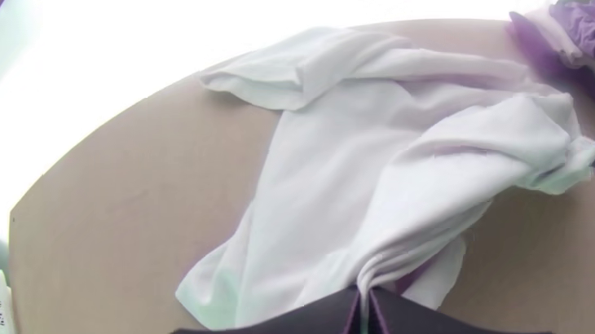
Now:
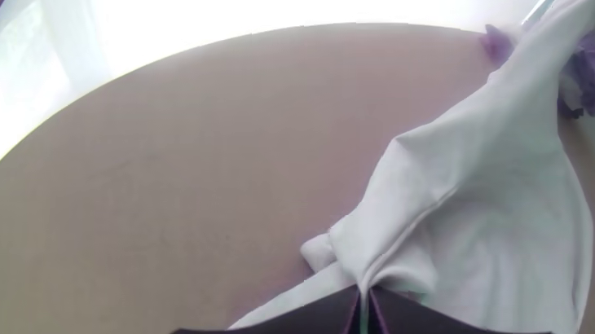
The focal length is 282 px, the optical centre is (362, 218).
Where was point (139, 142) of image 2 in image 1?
[150, 167]
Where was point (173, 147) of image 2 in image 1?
[181, 172]
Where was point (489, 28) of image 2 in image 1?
[513, 15]
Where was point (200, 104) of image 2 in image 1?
[206, 126]
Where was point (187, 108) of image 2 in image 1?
[193, 131]
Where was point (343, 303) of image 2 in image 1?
on the gripper
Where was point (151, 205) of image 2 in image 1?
[162, 230]
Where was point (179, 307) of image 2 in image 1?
[190, 326]
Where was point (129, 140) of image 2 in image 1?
[141, 166]
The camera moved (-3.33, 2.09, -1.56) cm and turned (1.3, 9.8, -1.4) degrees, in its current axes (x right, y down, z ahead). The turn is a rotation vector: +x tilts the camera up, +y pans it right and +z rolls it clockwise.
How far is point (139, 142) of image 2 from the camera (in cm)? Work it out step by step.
Same point in image 1: (150, 167)
Lens distortion: too large to triangulate
Estimated depth ≈ 19.9 cm
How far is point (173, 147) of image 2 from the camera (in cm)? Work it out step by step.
Same point in image 1: (181, 172)
Lens distortion: too large to triangulate
Estimated depth ≈ 21.0 cm
